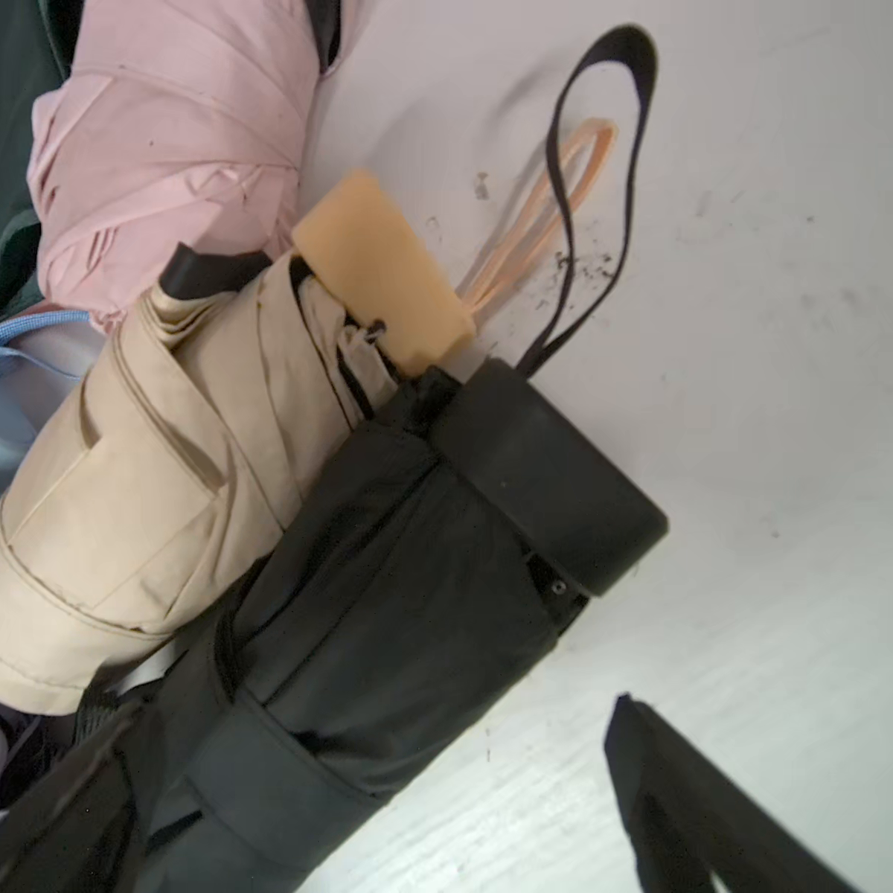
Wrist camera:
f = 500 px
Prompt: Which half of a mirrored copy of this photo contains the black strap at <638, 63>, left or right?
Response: left

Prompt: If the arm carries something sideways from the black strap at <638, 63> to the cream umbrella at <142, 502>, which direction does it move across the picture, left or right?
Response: left

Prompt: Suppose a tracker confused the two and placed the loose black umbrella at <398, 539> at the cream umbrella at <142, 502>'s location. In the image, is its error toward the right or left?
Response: left

